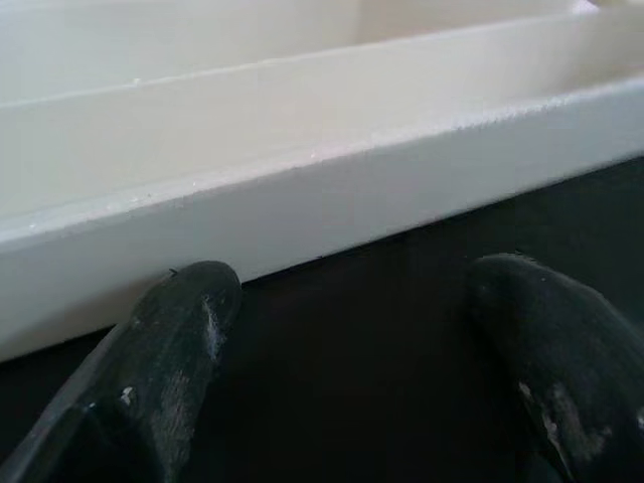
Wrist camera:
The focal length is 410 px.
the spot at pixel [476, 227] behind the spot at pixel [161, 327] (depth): 0.053 meters.
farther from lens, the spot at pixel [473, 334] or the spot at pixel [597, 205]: The spot at pixel [597, 205].
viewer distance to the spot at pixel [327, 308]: 0.105 meters.
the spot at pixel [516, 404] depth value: 0.080 meters.
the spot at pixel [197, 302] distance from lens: 0.075 meters.
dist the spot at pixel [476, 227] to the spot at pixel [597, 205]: 0.049 meters.
